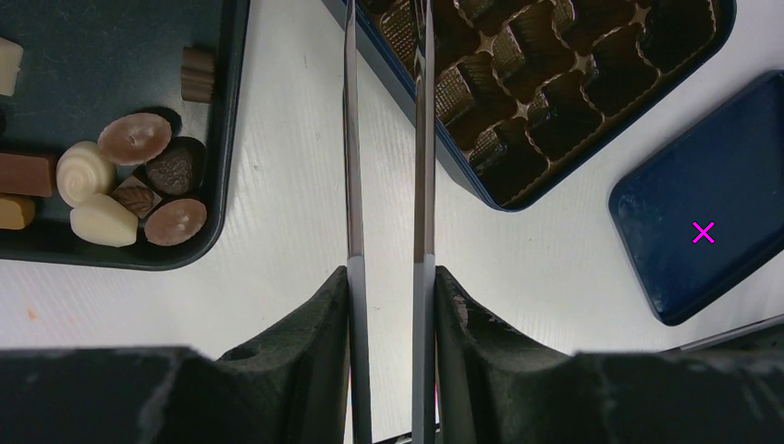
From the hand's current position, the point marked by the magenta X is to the right.
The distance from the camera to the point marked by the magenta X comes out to 369 millimetres.
